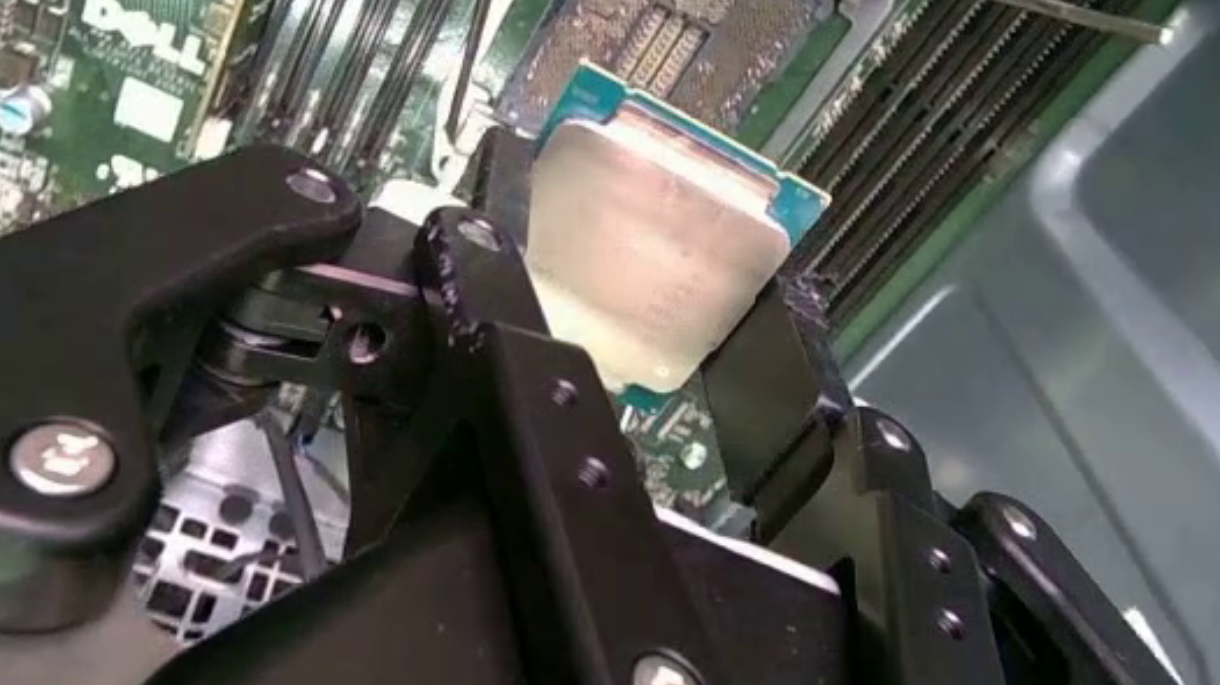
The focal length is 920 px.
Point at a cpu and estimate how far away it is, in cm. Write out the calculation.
Pixel: (654, 244)
Edge pixels: (531, 177), (748, 307)
Span in pixels = √((748 - 531)² + (307 - 177)²) = 253 px
Real span ≈ 4.2 cm
Distance from the camera = focal length × real span / span in pixels = 920 × 4.2 / 253 = 15.3 cm
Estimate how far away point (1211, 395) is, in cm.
15.6
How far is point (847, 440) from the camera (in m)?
0.119
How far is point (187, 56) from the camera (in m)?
0.202
